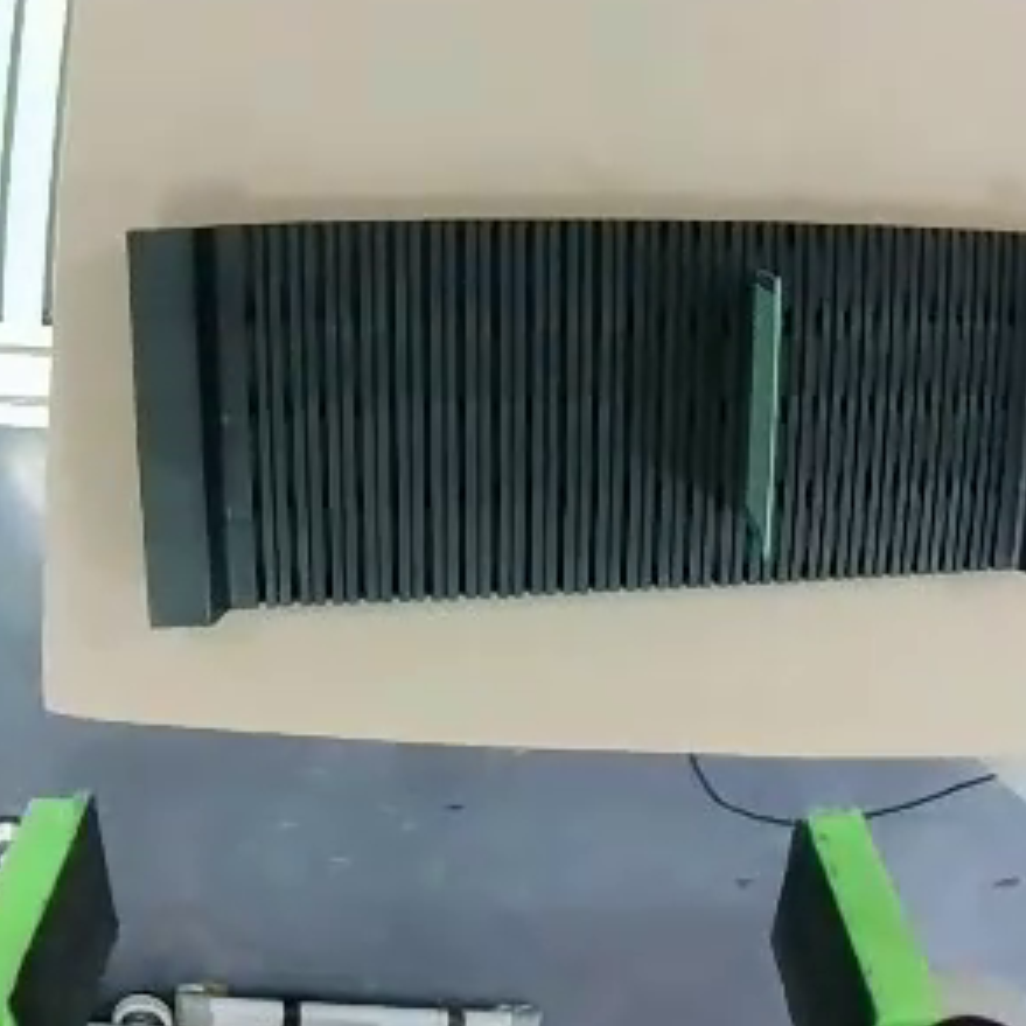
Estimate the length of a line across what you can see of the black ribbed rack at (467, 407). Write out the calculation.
Actual size ≈ 17.5 cm
Opposite edges: (620, 222), (640, 585)
Size in the image = √((640 - 620)² + (585 - 222)²) = 364 px
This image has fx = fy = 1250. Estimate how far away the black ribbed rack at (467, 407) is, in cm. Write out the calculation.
Distance = focal length · actual size / size in the image = 1250 · 17.5 / 364 = 60.1 cm
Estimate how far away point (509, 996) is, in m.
1.744
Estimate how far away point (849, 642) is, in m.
0.646
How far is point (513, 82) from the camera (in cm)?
56.2
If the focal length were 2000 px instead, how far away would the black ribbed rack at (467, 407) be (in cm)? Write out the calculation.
Distance = focal length · actual size / size in the image = 2000 · 17.5 / 364 = 96.2 cm
